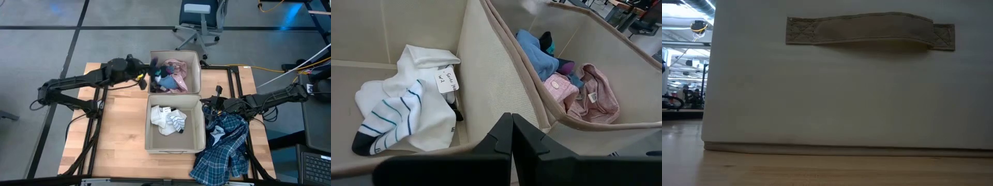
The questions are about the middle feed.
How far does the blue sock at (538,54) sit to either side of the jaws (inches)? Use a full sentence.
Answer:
Lining my fingers up with the blue sock at (538,54) takes a sideways move of 2.7in to the right.
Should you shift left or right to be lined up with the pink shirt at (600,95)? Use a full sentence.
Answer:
To grasp the pink shirt at (600,95), the jaws have to slide right.
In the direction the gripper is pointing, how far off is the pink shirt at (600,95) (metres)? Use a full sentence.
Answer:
The forward distance from the fingertips along the gripper's pointing direction to the pink shirt at (600,95) is 0.242m.
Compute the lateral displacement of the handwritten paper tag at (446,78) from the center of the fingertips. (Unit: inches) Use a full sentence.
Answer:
Measured sideways from the fingers, the position of the handwritten paper tag at (446,78) is 4.2in to the left.
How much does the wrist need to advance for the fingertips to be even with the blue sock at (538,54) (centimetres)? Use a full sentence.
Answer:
For the fingertips to be even with the blue sock at (538,54), the arm must advance 22.6cm.
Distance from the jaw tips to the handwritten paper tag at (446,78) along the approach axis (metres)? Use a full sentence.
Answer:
Along the tool axis, the handwritten paper tag at (446,78) sits beyond the tool tip by 0.210m.
